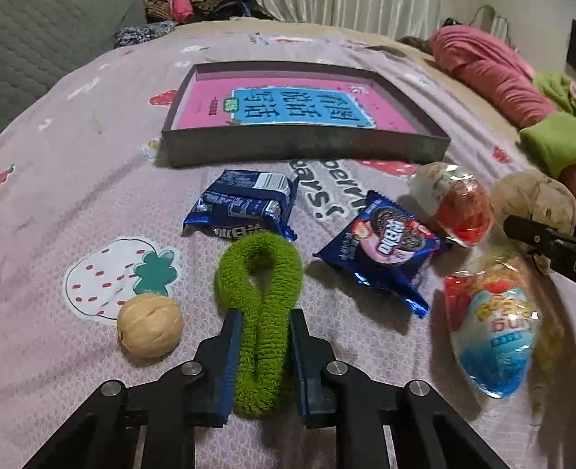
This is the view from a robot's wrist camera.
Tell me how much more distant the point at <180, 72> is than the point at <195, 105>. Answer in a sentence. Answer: Behind the point at <195, 105>, at a greater camera distance, sits the point at <180, 72>, by 8.2 cm.
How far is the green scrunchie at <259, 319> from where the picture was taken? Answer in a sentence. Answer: In camera coordinates, the green scrunchie at <259, 319> has a depth of 11.5 cm.
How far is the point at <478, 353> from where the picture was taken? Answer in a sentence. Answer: The camera sees the point at <478, 353> at a depth of 9.0 cm.
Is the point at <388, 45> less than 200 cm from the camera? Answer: yes
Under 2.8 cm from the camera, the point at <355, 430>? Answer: no
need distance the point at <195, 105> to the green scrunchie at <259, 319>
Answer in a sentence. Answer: distance from the point at <195, 105> to the green scrunchie at <259, 319> is roughly 28.6 cm
